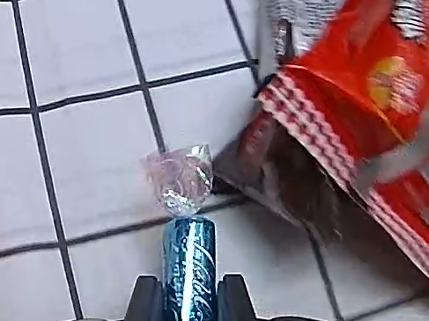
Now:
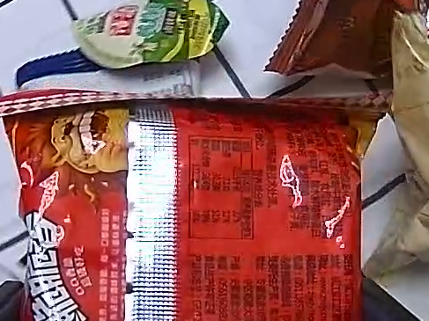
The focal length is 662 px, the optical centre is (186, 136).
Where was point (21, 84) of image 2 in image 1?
out of view
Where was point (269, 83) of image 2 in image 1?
out of view
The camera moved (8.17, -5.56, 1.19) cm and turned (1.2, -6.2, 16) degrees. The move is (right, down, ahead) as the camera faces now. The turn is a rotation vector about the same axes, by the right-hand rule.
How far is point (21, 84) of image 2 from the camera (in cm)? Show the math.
In image 1: out of view, so can't triangulate
Estimated depth ≈ 21.9 cm
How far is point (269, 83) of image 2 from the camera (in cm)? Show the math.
In image 1: out of view, so can't triangulate
Estimated depth ≈ 21.7 cm
